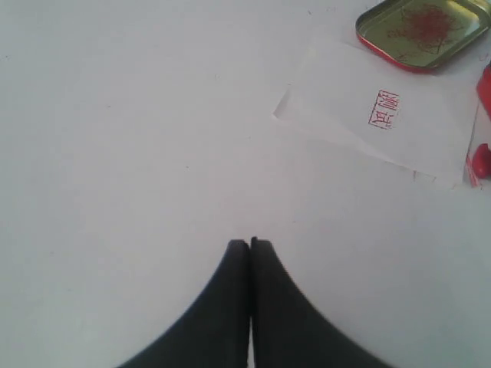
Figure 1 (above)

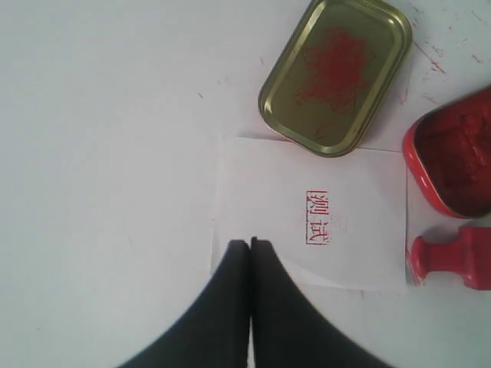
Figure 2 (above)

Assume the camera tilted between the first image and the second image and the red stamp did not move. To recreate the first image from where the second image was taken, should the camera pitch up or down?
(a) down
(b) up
a
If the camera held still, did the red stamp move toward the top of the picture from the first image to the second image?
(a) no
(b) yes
a
